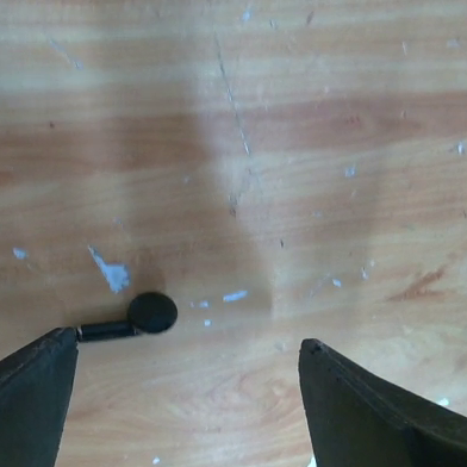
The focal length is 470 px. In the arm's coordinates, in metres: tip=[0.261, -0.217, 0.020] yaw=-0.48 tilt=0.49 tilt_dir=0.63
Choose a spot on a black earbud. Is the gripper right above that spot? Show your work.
Black earbud: at (153, 311)
Spot straight below the gripper: (176, 325)
Gap right in the picture: about -0.008 m
Gap up in the picture: about 0.008 m
Picture right, in the arm's axes = (cos(yaw), sin(yaw)) = (cos(-0.48), sin(-0.48)) = (0.887, -0.462)
Picture up, in the arm's axes = (-sin(yaw), cos(yaw)) = (0.462, 0.887)
Move = gap right * picture right + gap up * picture up = -0.008 * (0.887, -0.462) + 0.008 * (0.462, 0.887) = (-0.003, 0.011) m
Goal = tip + move = (0.261, -0.217) + (-0.003, 0.011) = (0.258, -0.206) m
Distance to move = sqrt((-0.003)^2 + 0.011^2) = 0.011 m
Lined up (within 0.02 m)? 0.011 < 0.02, so yes
